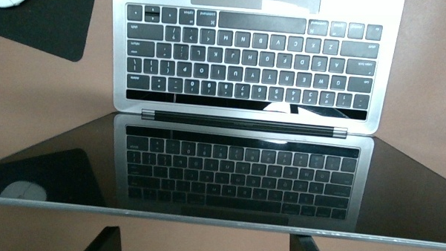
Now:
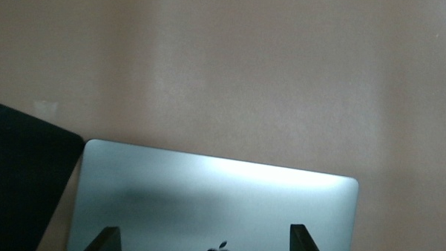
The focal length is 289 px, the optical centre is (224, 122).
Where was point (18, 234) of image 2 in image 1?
[69, 16]
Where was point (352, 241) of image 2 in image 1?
[408, 8]
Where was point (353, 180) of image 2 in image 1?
out of view
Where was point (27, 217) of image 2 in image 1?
[73, 0]
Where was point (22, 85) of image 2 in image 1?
out of view
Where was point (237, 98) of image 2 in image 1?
out of view
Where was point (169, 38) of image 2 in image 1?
out of view
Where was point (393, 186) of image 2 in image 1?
out of view
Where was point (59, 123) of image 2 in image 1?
out of view
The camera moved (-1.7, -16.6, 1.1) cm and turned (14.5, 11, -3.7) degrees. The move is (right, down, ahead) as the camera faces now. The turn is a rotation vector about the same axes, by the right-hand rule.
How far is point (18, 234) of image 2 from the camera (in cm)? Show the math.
Match in image 1: (69, 16)
Lens distortion: small
Corrected for the turn = (69, 16) rotated by (-14.5, -11, 3.7) degrees = (8, 74)
Disparity in y = 74 − 234 = -160 px
Pixels from centre = 74 − 122 = -48 px
Depth = (focal length × move down − pixels from centre × move ahead) / disparity = (289 × (-16.6) − (-48) × 1.1) / (-160) = (-4797.4 − (-52.8)) / (-160) = -4744.6 / (-160) = 29.7 cm
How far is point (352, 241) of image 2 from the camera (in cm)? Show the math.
Match in image 1: (408, 8)
Lens distortion: small
Corrected for the turn = (408, 8) rotated by (-14.5, -11, 3.7) degrees = (334, 101)
Disparity in y = 101 − 241 = -140 px
Pixels from centre = 101 − 122 = -21 px
Depth = (focal length × move down − pixels from centre × move ahead) / disparity = (289 × (-16.6) − (-21) × 1.1) / (-140) = (-4797.4 − (-23.1)) / (-140) = -4774.3 / (-140) = 34.1 cm
